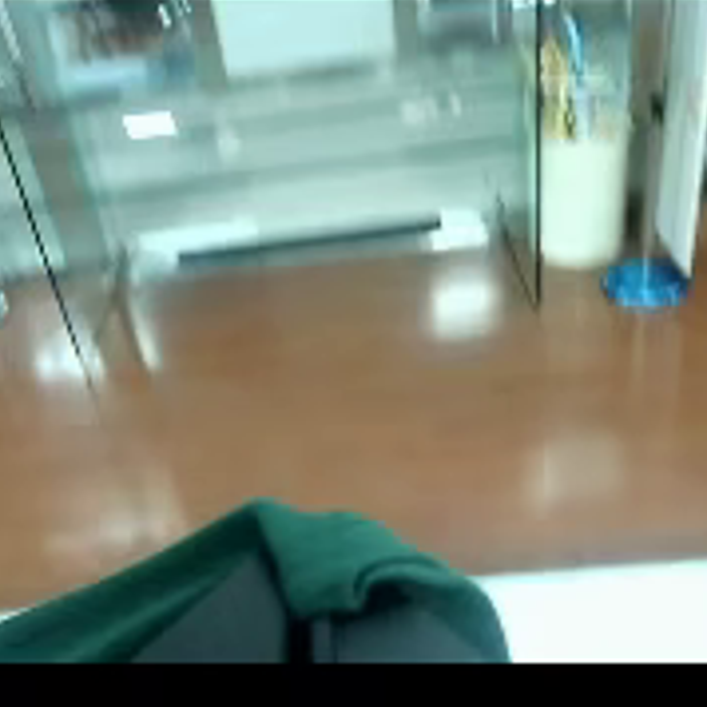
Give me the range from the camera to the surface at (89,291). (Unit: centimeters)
122.3
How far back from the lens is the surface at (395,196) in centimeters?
119.1
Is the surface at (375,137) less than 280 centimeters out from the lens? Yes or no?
Yes.
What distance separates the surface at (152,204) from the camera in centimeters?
119.5
